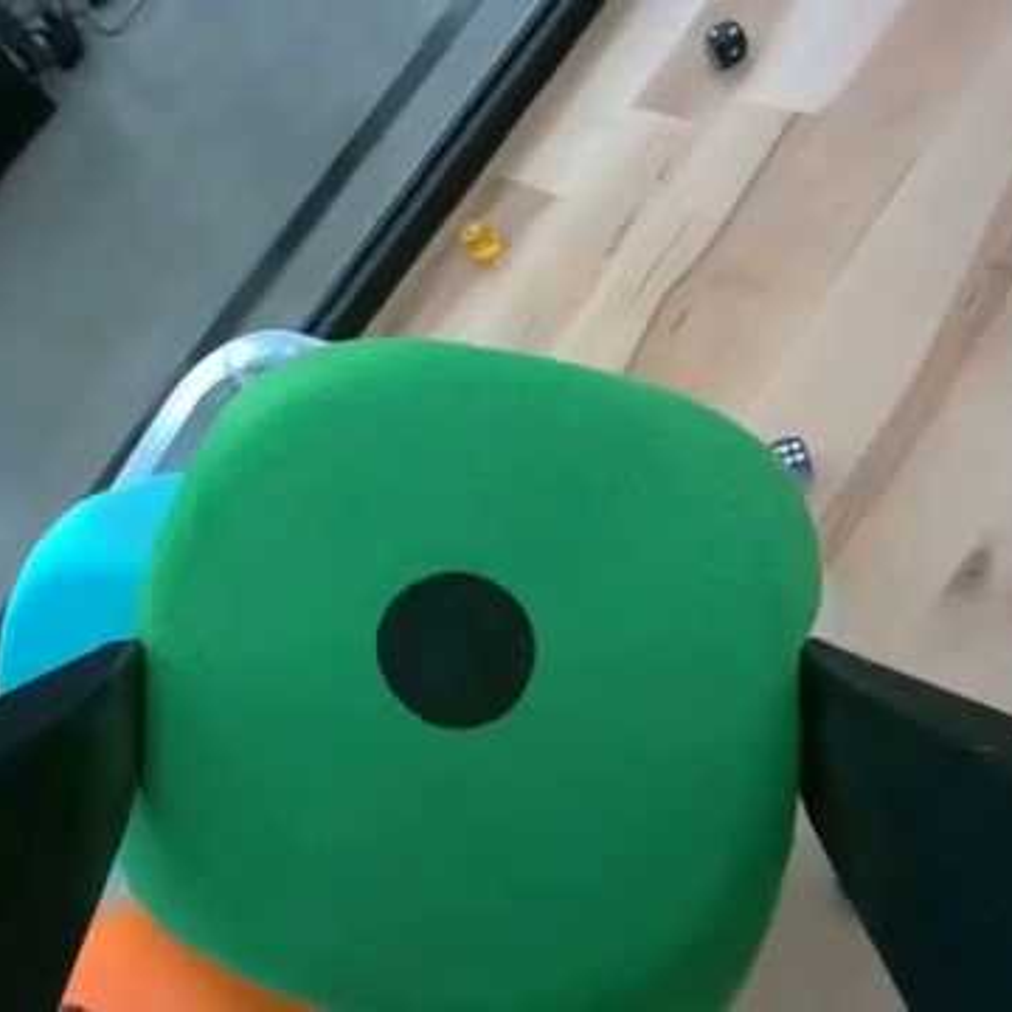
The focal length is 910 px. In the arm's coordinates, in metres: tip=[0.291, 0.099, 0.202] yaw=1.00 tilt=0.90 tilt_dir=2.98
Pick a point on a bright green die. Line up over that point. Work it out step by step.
Bright green die: pixel (476, 647)
Where the gripper would land: (468, 673)
Error right in the picture ≈ 0.006 m
Error up in the picture ≈ -0.001 m
Picture right, in the arm's axes = (cos(yaw), sin(yaw)) = (cos(1.00), sin(1.00)) = (0.540, 0.841)
Picture up, in the arm's axes = (-sin(yaw), cos(yaw)) = (-0.841, 0.540)
Move = error right · picture right + error up · picture up = 0.006 · (0.540, 0.841) + (-0.001) · (-0.841, 0.540) = (0.004, 0.005) m
Target = tip + move = (0.291, 0.099) + (0.004, 0.005) = (0.295, 0.104) m
Distance to move = √(0.004² + 0.005²) = 0.006 m
Lined up already (within 0.02 m)? 0.006 < 0.02, so yes
